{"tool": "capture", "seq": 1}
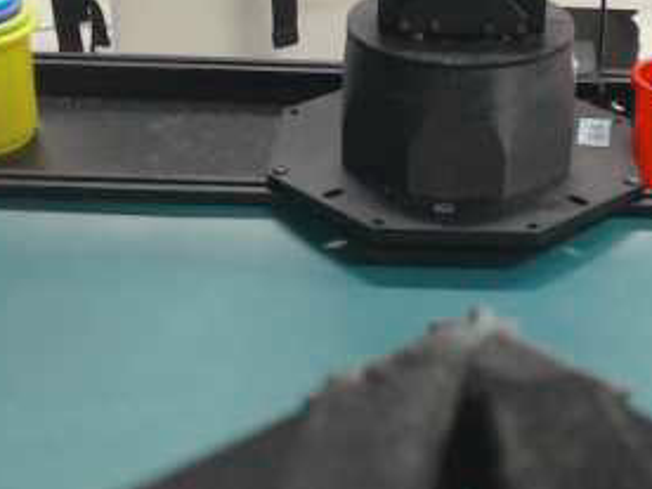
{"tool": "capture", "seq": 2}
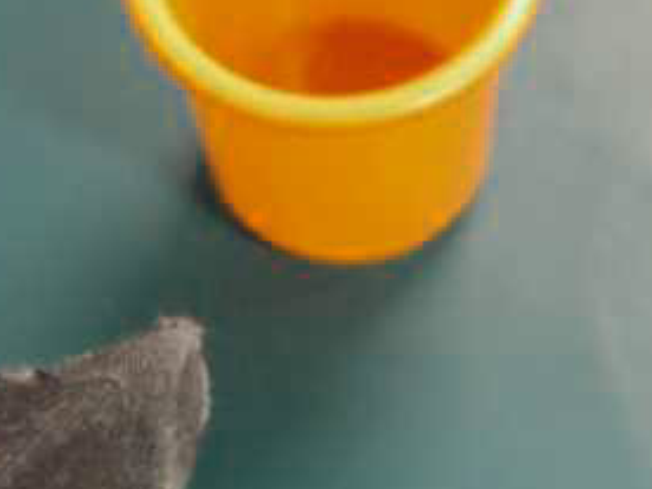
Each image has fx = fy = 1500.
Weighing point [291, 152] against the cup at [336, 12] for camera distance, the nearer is point [291, 152].
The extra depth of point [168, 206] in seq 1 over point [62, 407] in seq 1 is 6.4 in.
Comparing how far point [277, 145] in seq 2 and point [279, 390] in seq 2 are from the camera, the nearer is point [277, 145] in seq 2.
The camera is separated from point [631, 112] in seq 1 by 36.5 in.
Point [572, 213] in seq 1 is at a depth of 30.5 in.
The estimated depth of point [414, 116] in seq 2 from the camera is 8.1 in.
